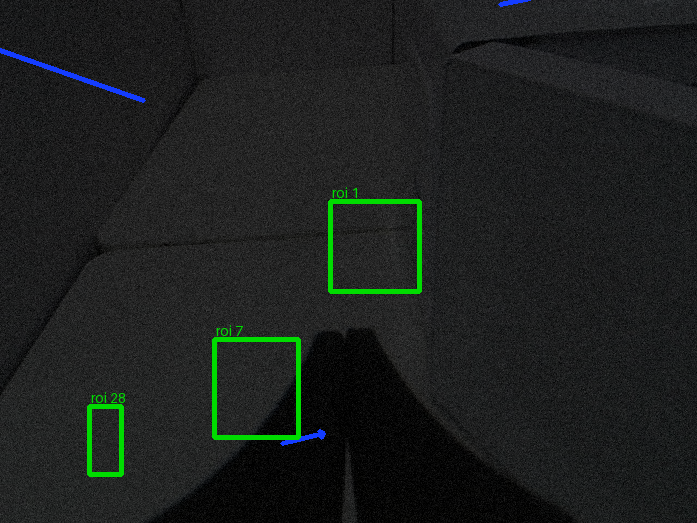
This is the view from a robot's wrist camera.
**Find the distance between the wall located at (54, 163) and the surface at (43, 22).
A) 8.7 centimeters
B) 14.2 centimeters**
B) 14.2 centimeters

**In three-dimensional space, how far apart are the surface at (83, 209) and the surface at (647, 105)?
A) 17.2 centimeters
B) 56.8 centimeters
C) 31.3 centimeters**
B) 56.8 centimeters

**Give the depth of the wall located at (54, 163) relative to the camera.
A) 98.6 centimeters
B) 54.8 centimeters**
B) 54.8 centimeters

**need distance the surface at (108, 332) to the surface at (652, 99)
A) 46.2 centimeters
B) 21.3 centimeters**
A) 46.2 centimeters

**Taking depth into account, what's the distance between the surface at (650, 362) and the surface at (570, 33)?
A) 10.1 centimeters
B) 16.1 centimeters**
B) 16.1 centimeters

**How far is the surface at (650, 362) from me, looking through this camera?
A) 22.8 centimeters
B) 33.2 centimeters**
A) 22.8 centimeters

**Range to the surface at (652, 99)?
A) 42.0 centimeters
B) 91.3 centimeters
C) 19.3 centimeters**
C) 19.3 centimeters

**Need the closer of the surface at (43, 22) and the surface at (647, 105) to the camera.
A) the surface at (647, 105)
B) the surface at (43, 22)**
A) the surface at (647, 105)

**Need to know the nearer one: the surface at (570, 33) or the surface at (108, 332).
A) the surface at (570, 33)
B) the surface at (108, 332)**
A) the surface at (570, 33)

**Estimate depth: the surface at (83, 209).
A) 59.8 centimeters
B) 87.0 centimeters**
A) 59.8 centimeters

